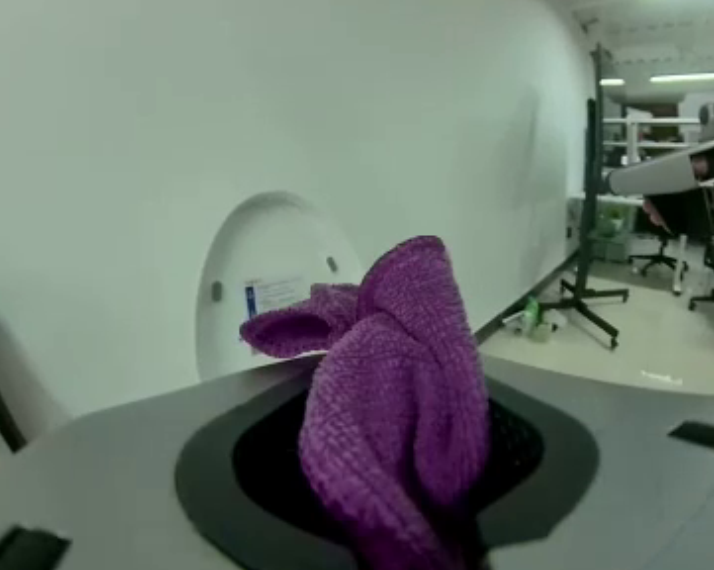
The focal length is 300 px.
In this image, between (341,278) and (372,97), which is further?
(372,97)

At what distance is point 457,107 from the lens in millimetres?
1132

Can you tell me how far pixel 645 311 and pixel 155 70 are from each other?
311.5cm

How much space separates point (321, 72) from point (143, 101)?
0.500 metres

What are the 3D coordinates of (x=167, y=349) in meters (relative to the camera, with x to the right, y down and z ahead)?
(-0.491, 0.188, 0.745)

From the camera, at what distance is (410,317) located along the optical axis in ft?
0.246

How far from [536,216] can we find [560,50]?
1.698m

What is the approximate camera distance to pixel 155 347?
0.725 m

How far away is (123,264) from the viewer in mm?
622

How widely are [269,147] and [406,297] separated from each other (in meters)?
0.790

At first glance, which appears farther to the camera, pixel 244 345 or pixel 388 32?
pixel 388 32

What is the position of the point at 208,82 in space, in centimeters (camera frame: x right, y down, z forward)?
(-38.0, -46.8, 57.8)

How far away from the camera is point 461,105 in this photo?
3.750 ft

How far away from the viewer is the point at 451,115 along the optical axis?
1.123 metres

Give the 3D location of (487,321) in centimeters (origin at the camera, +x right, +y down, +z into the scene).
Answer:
(80.0, 25.5, 179.8)

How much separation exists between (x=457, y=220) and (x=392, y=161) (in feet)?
1.692

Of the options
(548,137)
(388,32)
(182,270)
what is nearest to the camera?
(182,270)

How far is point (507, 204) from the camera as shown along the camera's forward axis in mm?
1628

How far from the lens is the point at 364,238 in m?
1.026

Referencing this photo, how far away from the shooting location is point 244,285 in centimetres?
60.9

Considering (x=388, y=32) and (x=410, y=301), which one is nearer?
(x=410, y=301)

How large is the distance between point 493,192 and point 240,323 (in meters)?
1.449

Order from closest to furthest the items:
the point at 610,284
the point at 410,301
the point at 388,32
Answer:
1. the point at 410,301
2. the point at 388,32
3. the point at 610,284
